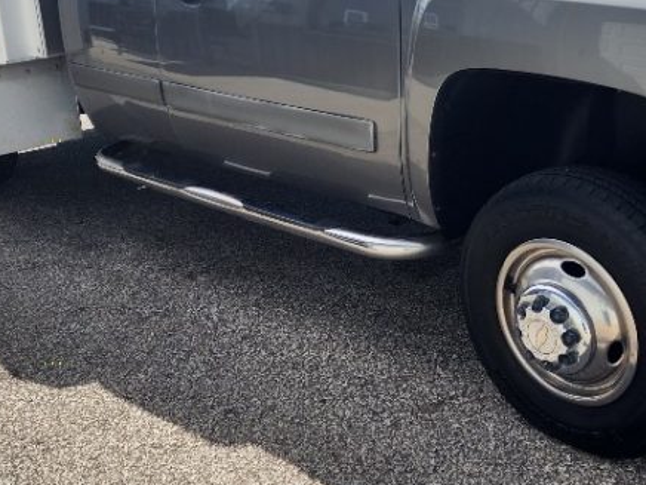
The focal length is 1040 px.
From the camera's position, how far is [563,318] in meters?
2.83

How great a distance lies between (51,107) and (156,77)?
3.65 feet

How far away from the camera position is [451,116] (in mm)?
3112

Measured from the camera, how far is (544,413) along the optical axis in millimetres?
3028

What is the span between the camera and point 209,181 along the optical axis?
4564 millimetres

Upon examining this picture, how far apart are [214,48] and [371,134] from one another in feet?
2.73

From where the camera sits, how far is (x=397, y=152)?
3.28 meters

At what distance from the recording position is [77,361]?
395 centimetres

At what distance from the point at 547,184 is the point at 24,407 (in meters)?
1.93

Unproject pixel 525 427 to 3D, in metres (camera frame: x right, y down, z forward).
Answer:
(0.62, 0.56, 3.18)

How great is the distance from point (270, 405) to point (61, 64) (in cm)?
243

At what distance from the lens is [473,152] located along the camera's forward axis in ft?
10.7

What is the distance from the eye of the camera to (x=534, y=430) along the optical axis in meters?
3.15

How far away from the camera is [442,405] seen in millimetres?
3358

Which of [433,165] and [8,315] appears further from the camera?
[8,315]

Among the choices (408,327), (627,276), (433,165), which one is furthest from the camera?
(408,327)

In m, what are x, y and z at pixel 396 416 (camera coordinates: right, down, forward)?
(0.23, 0.54, 3.33)

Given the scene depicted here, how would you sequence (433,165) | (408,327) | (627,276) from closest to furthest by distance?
1. (627,276)
2. (433,165)
3. (408,327)

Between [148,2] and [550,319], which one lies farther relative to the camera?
[148,2]

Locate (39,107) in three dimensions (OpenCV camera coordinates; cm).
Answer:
(-134, -65, 514)

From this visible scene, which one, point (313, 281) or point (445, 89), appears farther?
point (313, 281)

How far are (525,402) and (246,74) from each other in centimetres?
153

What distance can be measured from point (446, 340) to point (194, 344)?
93 centimetres
